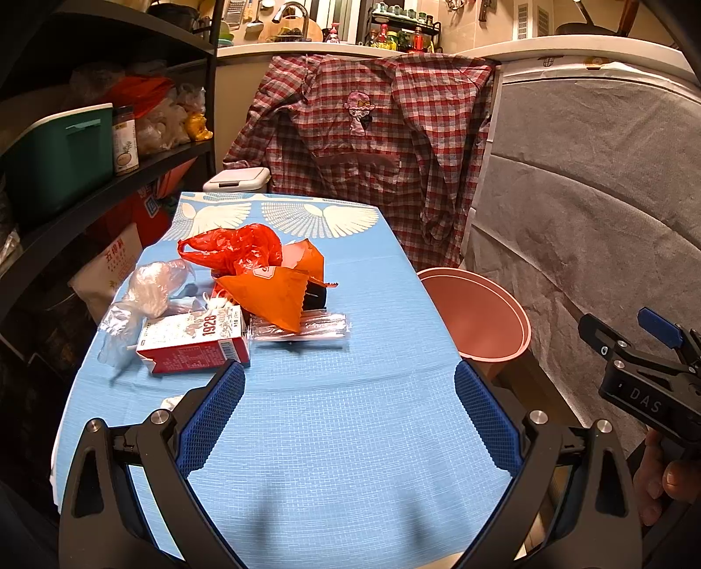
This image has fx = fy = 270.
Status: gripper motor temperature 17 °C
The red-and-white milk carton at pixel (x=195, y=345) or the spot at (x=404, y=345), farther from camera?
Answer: the spot at (x=404, y=345)
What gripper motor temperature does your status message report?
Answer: The gripper motor temperature is reported as 17 °C.
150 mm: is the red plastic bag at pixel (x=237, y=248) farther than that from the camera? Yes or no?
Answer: yes
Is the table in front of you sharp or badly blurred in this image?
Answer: It is fairly sharp.
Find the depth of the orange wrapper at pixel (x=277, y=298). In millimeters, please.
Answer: 256 mm
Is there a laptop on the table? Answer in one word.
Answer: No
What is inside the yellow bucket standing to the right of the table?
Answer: The bucket is pink, not yellow.
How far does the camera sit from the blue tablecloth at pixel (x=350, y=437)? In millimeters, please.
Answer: 201 mm
